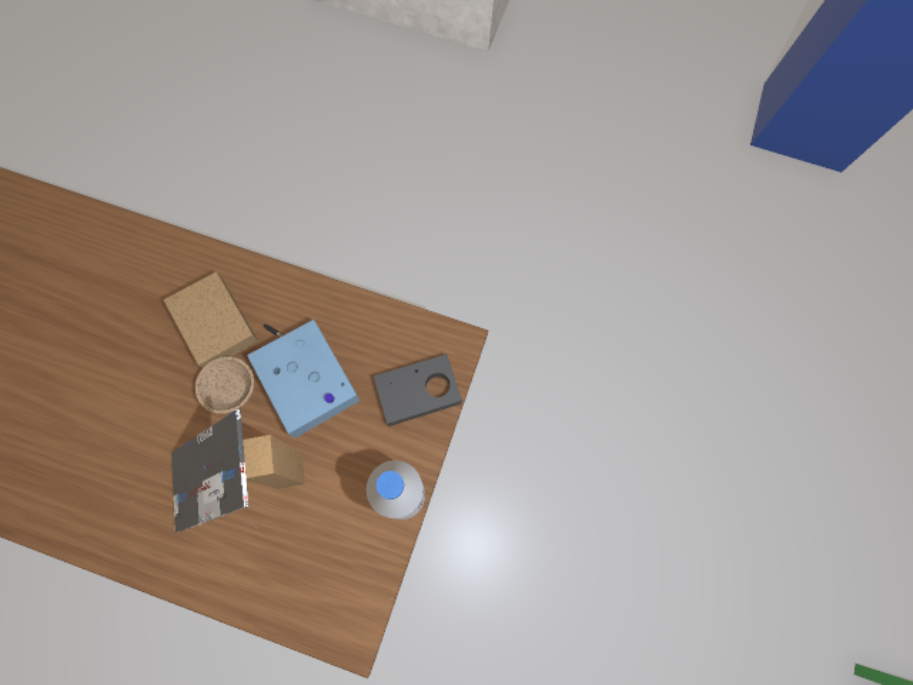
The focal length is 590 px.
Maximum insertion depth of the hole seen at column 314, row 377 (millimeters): 9 mm
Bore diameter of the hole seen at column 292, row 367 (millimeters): 17 mm
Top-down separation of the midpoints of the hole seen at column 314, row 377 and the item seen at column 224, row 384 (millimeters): 133 mm
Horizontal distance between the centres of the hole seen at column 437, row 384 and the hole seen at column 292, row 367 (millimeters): 213 mm
